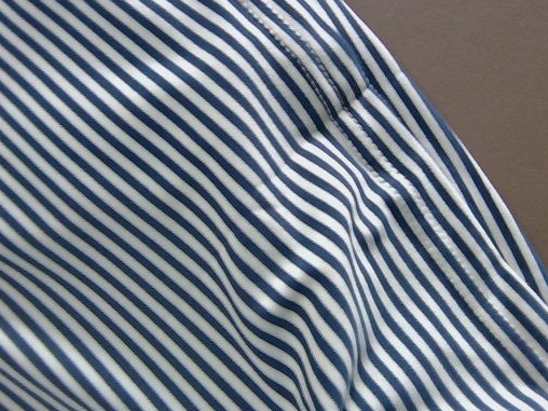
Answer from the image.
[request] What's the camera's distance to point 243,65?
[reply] Roughly 18.3cm.
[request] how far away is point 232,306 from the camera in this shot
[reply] Roughly 17.9cm.
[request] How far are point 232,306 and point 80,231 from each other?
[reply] Roughly 6.2cm.
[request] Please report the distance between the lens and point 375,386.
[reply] Roughly 17.7cm.
